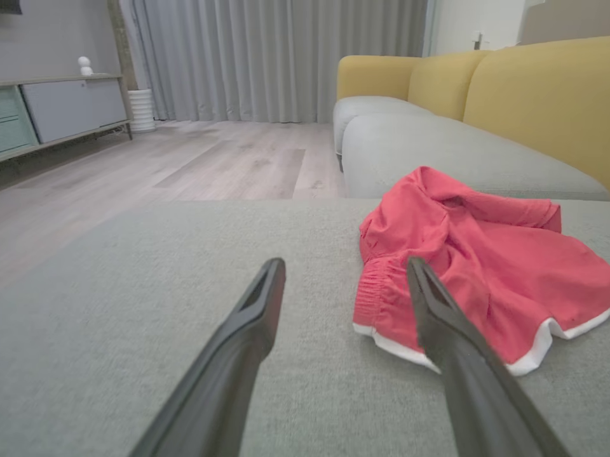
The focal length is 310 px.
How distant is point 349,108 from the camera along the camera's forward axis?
1.886 m

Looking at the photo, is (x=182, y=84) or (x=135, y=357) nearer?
(x=135, y=357)

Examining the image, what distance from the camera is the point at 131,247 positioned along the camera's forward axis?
1.190 ft

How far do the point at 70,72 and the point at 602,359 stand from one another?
10.905 feet

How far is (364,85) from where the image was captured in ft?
8.730

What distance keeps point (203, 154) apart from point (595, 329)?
2.365 metres

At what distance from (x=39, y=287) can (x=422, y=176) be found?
394 mm

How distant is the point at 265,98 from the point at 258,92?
0.095 m

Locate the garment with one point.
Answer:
(490, 266)

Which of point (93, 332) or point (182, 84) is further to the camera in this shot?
point (182, 84)

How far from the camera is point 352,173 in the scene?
1033mm

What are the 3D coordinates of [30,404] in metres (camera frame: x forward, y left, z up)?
(0.195, 0.166, -0.107)

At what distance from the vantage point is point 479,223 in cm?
30.2

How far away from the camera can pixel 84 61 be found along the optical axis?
2.532m

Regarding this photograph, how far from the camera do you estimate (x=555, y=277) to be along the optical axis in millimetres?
218

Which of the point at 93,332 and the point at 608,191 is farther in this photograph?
the point at 608,191

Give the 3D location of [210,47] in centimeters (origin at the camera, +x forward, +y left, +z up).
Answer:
(341.7, 97.1, 188.9)

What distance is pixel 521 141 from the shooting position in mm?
1028
